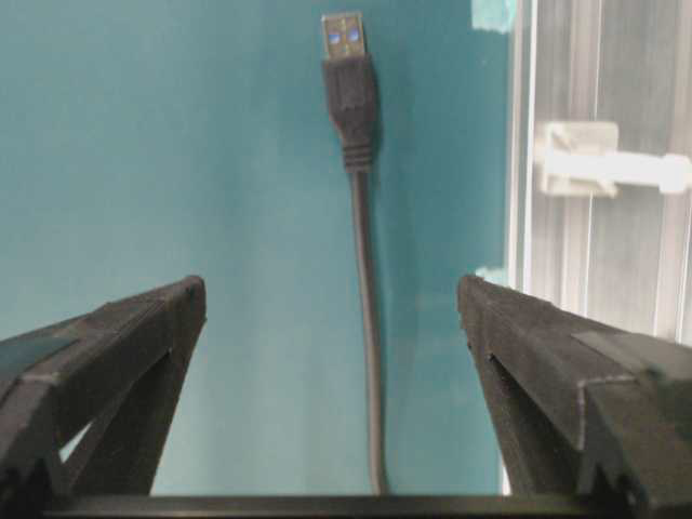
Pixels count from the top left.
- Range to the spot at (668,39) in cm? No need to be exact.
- 20cm, roughly.
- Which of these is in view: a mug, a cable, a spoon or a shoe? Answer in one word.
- Cable
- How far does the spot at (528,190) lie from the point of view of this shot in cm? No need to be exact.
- The spot at (528,190) sits about 21cm away.
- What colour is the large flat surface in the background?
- The surface is teal.
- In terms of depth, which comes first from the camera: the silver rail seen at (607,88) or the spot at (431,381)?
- The silver rail seen at (607,88) is the nearer one.
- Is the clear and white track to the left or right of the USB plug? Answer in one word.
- Right
